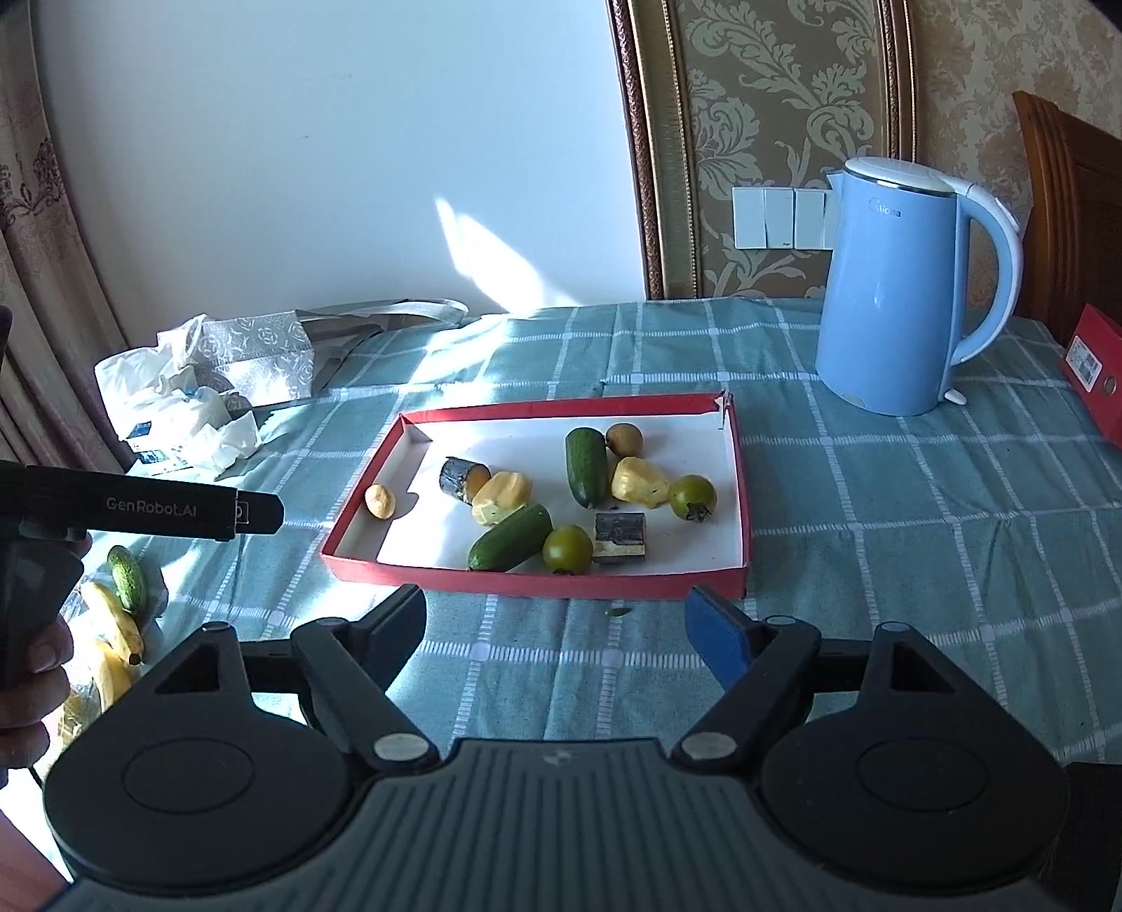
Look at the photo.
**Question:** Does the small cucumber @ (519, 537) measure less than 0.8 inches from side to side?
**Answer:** Nope.

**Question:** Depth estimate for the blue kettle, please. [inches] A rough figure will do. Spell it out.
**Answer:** Sixteen inches.

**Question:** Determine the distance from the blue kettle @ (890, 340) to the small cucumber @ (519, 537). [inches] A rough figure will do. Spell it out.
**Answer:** Fifteen inches.

